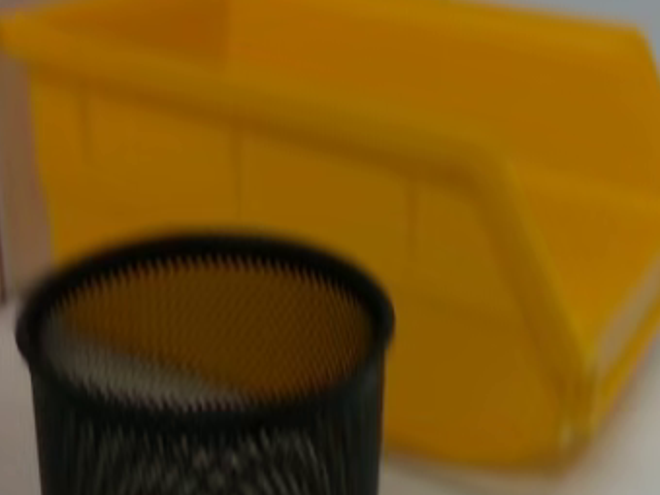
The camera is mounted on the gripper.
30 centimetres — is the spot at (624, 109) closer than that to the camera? Nope.
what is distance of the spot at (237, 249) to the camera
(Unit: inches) About 11.9 inches.
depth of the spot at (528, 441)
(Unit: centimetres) About 36.2 centimetres.
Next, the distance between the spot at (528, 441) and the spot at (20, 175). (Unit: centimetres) About 23.0 centimetres.
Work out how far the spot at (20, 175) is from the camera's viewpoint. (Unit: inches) About 18.5 inches.
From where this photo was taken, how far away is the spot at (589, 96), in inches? About 17.3 inches.
